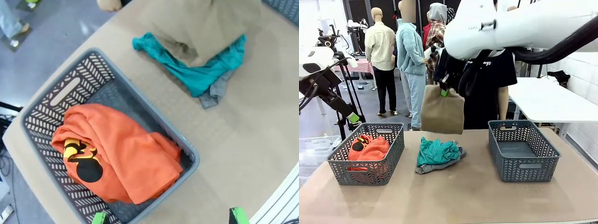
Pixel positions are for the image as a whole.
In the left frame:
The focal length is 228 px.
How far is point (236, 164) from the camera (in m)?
0.462
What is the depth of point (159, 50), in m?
0.479
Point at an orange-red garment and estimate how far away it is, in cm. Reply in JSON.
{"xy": [123, 156], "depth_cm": 39.8}
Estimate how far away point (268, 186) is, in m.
0.445
